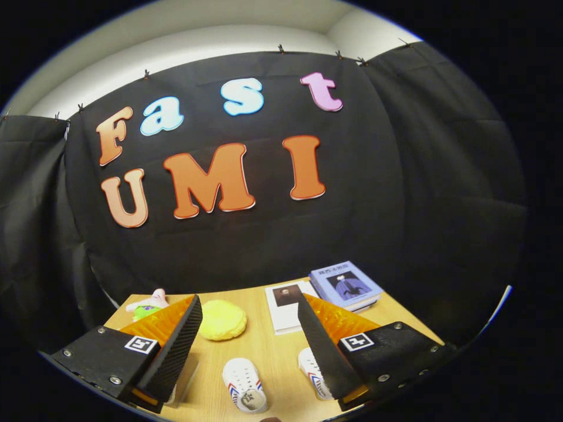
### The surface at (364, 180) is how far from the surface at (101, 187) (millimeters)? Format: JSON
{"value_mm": 1304}

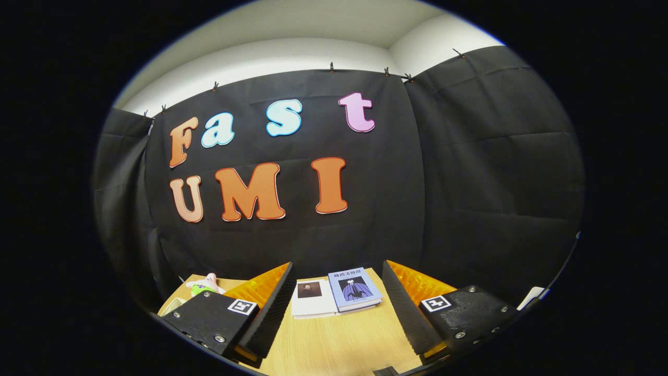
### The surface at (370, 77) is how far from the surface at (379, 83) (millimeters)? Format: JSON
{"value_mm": 76}

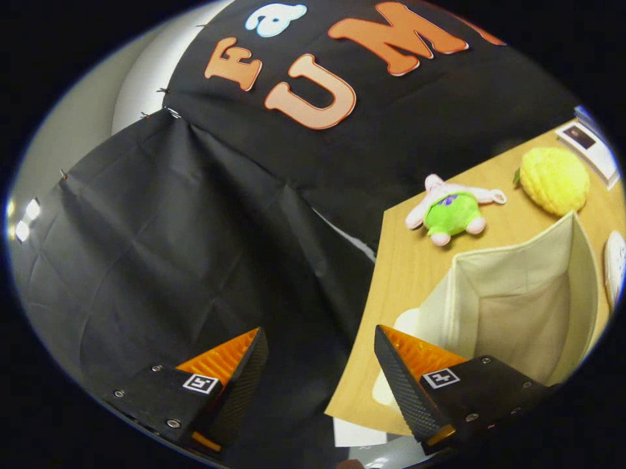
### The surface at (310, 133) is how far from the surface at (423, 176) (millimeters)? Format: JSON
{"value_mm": 460}

